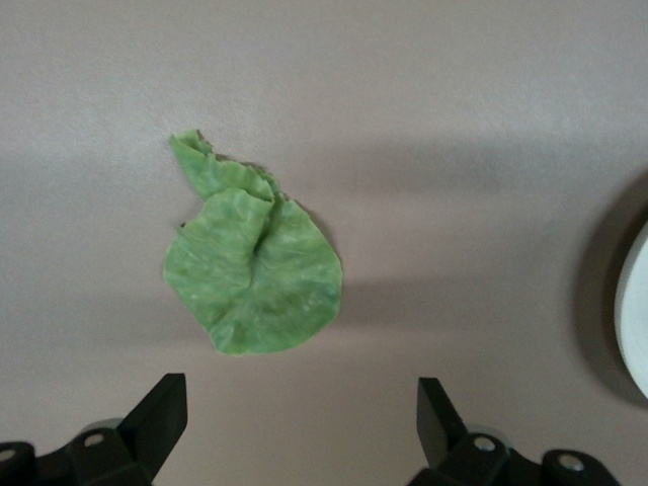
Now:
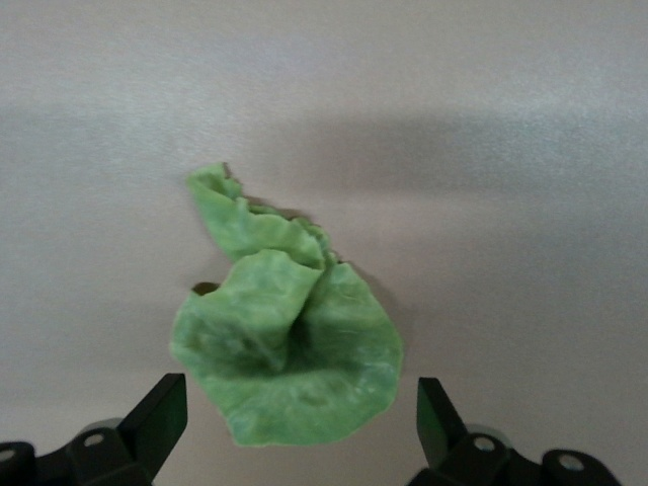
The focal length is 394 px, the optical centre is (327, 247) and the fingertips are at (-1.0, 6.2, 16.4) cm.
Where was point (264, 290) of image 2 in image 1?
[230, 219]
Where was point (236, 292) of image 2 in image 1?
[209, 219]
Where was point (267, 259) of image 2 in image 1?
[231, 195]
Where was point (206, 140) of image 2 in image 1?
[183, 113]
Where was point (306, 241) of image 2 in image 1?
[260, 183]
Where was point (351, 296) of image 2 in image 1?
[296, 223]
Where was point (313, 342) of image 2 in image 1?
[271, 264]
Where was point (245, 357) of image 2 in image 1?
[220, 277]
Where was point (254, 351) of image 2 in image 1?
[226, 271]
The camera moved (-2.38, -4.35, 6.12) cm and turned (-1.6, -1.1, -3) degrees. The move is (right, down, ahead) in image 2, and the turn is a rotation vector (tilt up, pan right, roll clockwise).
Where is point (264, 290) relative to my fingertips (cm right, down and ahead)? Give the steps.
In image 1: (230, 219)
Lens distortion: small
With the camera's turn undone = (230, 219) rotated by (1.6, 1.1, 3) degrees = (240, 203)
Disparity in y = 203 - 290 = -87 px
Pixels from centre = 203 - 247 = -44 px
Depth = (focal length · move down - pixels from centre · move ahead) / disparity = (394 · (-4.35) - (-44) · 6.12) / (-87) = (-1713.9 - (-269.28)) / (-87) = -1444.62 / (-87) = 16.6 cm
Right of the camera = (x - centre x) · depth / focal length = (264 - 327) · 16.6 / 394 = -2.7 cm
Down from the camera = (y - centre y) · depth / focal length = (290 - 247) · 16.6 / 394 = 1.8 cm
Offset = (right, down, depth) - fingertips = (-2.7, 1.8, 16.6) - (-1.0, 6.2, 16.4) = (-1.7, -4.4, 0.2) cm
Between the fingers? no
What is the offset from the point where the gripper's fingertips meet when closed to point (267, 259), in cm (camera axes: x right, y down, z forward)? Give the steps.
In image 1: (231, 195)
Lens distortion: small
With the camera's turn undone = (231, 195) rotated by (1.6, 1.1, 3) degrees = (242, 179)
Disparity in y = 179 - 259 = -80 px
Pixels from centre = 179 - 247 = -68 px
Depth = (focal length · move down - pixels from centre · move ahead) / disparity = (394 · (-4.35) - (-68) · 6.12) / (-80) = (-1713.9 - (-416.16)) / (-80) = -1297.74 / (-80) = 16.2 cm
Right of the camera = (x - centre x) · depth / focal length = (267 - 327) · 16.2 / 394 = -2.5 cm
Down from the camera = (y - centre y) · depth / focal length = (259 - 247) · 16.2 / 394 = 0.5 cm
Offset = (right, down, depth) - fingertips = (-2.5, 0.5, 16.2) - (-1.0, 6.2, 16.4) = (-1.5, -5.7, -0.2) cm
Between the fingers? no
